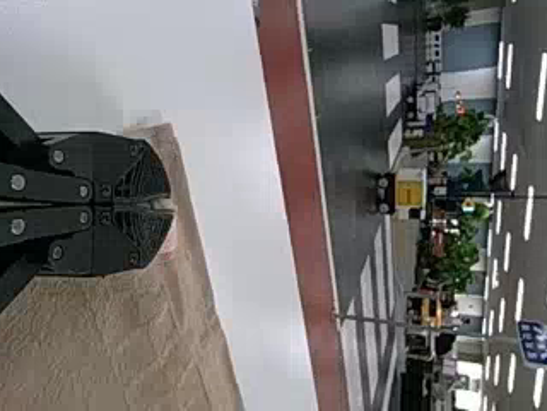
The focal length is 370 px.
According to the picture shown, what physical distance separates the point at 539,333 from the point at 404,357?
231.35 inches

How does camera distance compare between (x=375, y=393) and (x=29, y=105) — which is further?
(x=375, y=393)

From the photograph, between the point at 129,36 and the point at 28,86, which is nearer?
the point at 28,86

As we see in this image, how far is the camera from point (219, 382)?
1.122ft

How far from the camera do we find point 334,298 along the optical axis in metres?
3.610

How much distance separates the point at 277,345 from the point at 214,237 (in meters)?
0.208

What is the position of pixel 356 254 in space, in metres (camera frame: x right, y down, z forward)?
(0.989, 0.579, 4.359)

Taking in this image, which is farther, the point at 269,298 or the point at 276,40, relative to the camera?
the point at 276,40

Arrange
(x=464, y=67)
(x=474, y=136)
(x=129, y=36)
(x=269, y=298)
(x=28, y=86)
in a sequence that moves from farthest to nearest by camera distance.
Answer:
(x=464, y=67) → (x=474, y=136) → (x=269, y=298) → (x=129, y=36) → (x=28, y=86)

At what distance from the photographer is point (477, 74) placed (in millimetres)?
12592

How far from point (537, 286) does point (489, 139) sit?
22.524 ft

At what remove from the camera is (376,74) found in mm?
5351

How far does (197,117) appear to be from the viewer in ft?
1.057

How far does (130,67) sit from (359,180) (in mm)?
4414

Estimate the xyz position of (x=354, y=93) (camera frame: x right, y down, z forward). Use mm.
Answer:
(937, -1289, 4205)

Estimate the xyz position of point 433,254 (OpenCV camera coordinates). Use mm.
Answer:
(4721, 1439, 10663)

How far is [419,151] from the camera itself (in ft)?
26.646

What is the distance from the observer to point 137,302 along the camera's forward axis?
0.254 m

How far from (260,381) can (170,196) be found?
0.280 meters

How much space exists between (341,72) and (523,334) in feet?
9.279

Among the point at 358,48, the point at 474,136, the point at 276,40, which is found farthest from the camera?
the point at 474,136

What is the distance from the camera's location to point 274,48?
2320 millimetres

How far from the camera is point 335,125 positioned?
3.547 m
